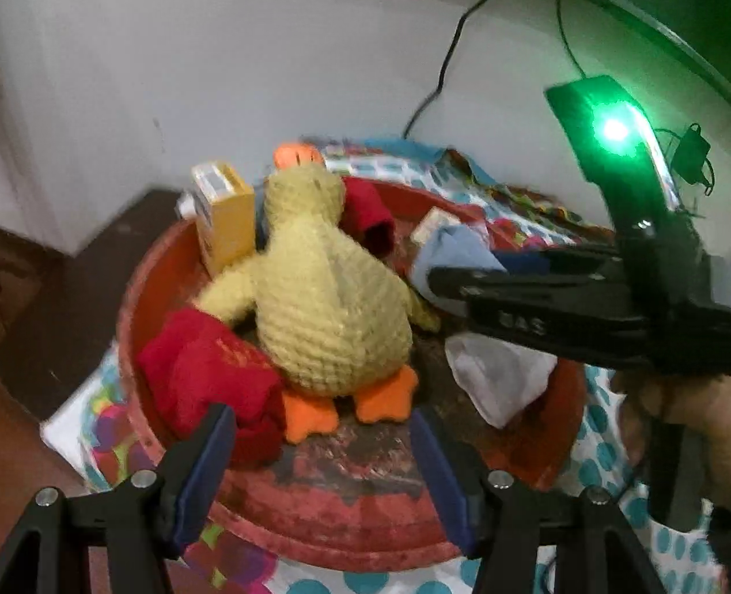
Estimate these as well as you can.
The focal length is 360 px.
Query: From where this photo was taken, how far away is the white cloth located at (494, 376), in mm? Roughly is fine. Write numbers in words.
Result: Two hundred seven millimetres.
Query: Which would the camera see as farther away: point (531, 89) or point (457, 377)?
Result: Point (531, 89).
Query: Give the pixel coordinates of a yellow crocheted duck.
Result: (329, 313)
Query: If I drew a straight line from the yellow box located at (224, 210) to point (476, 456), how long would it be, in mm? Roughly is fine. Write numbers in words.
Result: One hundred ninety-seven millimetres.
